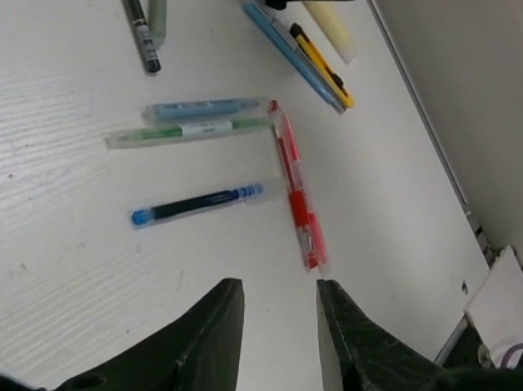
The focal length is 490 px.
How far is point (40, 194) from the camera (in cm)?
27.4
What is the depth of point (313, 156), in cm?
45.2
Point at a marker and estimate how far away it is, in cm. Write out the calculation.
Position in the image: (298, 33)
Endpoints: (292, 25), (352, 105)
Size in the image = sqrt((352 - 292)**2 + (105 - 25)**2) = 100 px
Physical size ~ 9.9 cm
Distance = focal length * physical size / size in the image = 490 * 9.9 / 100 = 48.5 cm
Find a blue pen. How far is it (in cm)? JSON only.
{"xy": [262, 18], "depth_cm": 44.2}
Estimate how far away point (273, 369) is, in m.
0.356
